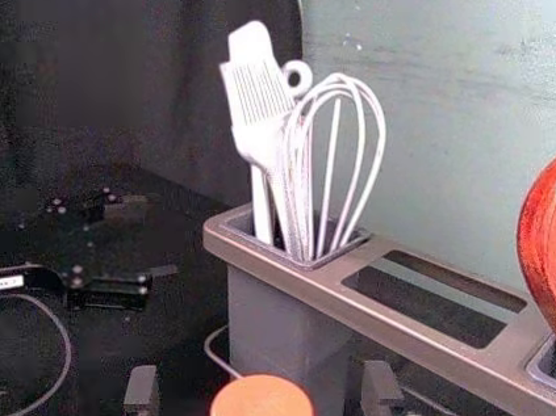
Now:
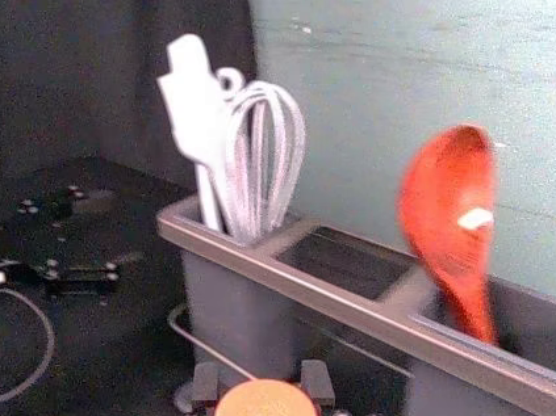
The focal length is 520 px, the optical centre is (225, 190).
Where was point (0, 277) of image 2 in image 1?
[19, 281]
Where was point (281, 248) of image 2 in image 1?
[348, 272]
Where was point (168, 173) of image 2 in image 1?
[204, 188]
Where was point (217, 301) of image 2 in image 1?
[263, 328]
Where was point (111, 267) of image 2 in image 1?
[141, 279]
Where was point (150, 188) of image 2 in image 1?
[185, 201]
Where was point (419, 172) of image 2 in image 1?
[552, 187]
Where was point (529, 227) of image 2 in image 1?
out of view
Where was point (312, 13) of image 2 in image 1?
[364, 30]
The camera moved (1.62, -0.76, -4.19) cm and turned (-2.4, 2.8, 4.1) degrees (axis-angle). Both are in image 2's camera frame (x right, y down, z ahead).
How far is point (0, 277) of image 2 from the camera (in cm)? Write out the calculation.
In image 1: (19, 281)
Lens distortion: small
Corrected for the turn = (19, 281) rotated by (2.4, -2.8, -4.1) degrees = (-3, 276)
Shift in x = -3 - 0 = -3 px, too small to triangulate
Depth ≈ 37.4 cm
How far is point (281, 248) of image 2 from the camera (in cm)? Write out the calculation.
In image 1: (348, 272)
Lens distortion: small
Corrected for the turn = (348, 272) rotated by (2.4, -2.8, -4.1) degrees = (326, 241)
Shift in x = 326 - 281 = 45 px
Pixels from centre = 326 - 225 = 101 px
Depth = (focal length * move right - pixels from centre * move ahead) / shift = (520 * 1.62 - 101 * (-4.19)) / 45 = (842.4 - (-423.19)) / 45 = 1265.59 / 45 = 28.1 cm
